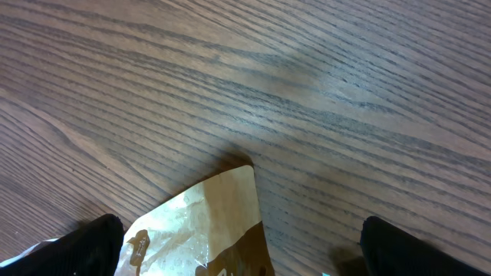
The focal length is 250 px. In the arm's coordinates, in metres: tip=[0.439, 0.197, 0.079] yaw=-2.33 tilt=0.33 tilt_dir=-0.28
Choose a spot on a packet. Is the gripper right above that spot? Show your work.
Packet: at (196, 238)
Spot straight below the gripper: (262, 170)
Gap right in the image: about -0.033 m
Gap up in the image: about -0.030 m
Image right, in the arm's axes = (cos(yaw), sin(yaw)) = (cos(-2.33), sin(-2.33)) = (-0.688, -0.725)
Image up, in the arm's axes = (-sin(yaw), cos(yaw)) = (0.725, -0.688)
Move = gap right * image right + gap up * image up = -0.033 * (-0.688, -0.725) + (-0.030) * (0.725, -0.688) = (0.001, 0.045) m
Target = tip + move = (0.439, 0.197) + (0.001, 0.045) = (0.440, 0.242) m
Length of the move = sqrt(0.001^2 + 0.045^2) = 0.045 m
Lined up (within 0.02 m)? 0.045 >= 0.02, so no
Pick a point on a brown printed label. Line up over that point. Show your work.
Brown printed label: at (242, 261)
Spot straight below the gripper: (262, 170)
Gap right in the image: about -0.008 m
Gap up in the image: about -0.049 m
Image right, in the arm's axes = (cos(yaw), sin(yaw)) = (cos(-2.33), sin(-2.33)) = (-0.688, -0.725)
Image up, in the arm's axes = (-sin(yaw), cos(yaw)) = (0.725, -0.688)
Move = gap right * image right + gap up * image up = -0.008 * (-0.688, -0.725) + (-0.049) * (0.725, -0.688) = (-0.030, 0.040) m
Target = tip + move = (0.439, 0.197) + (-0.030, 0.040) = (0.409, 0.237) m
Length of the move = sqrt((-0.030)^2 + 0.040^2) = 0.050 m
Lined up before the move (within 0.02 m)? 0.050 >= 0.02, so no
